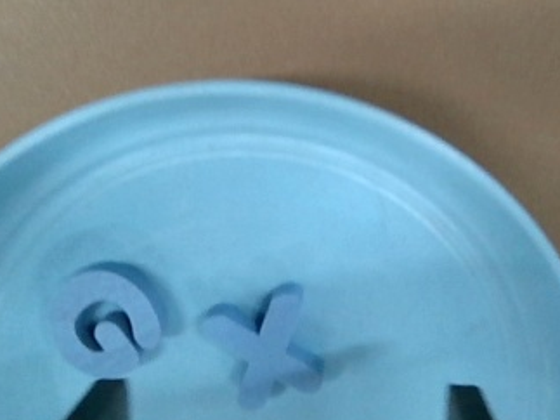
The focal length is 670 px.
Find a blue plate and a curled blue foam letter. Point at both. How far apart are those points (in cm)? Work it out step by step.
Blue plate: pixel (222, 195), depth ~ 18.5 cm
Curled blue foam letter: pixel (106, 321), depth ~ 18.6 cm
Difference across the image ~ 4.8 cm
Depth difference = 18.6 - 18.5 = 0.1 cm
Distance = sqrt(difference across the image**2 + depth difference**2) = sqrt(4.8**2 + 0.1**2) = 4.8 cm
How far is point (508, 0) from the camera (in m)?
0.180
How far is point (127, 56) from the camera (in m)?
0.183
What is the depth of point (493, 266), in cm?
18.2
